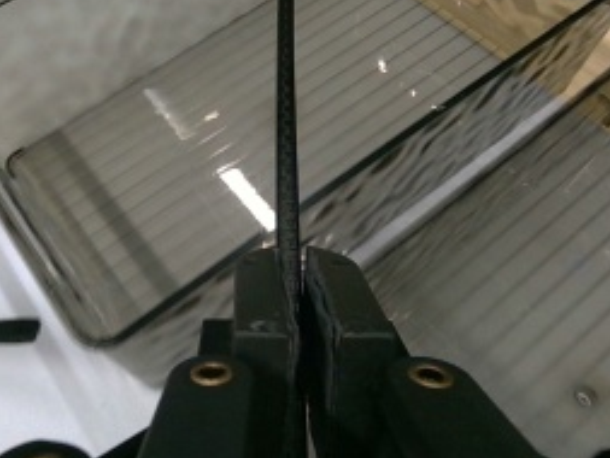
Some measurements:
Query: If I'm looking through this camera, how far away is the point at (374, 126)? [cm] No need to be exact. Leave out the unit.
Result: 27
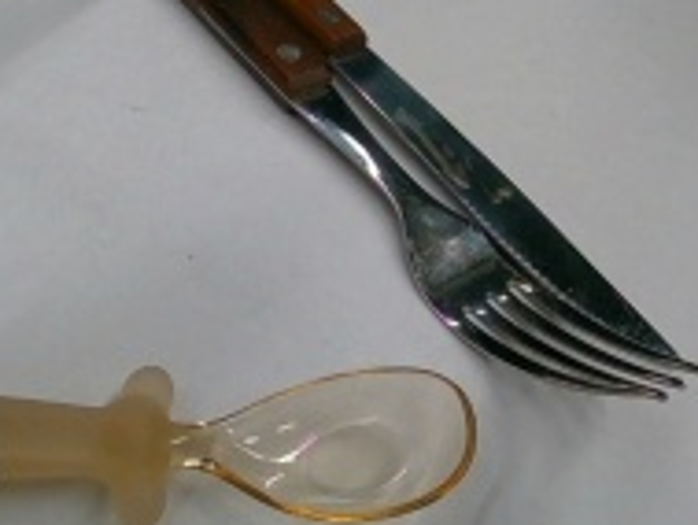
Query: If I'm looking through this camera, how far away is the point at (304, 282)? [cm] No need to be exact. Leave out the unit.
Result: 17
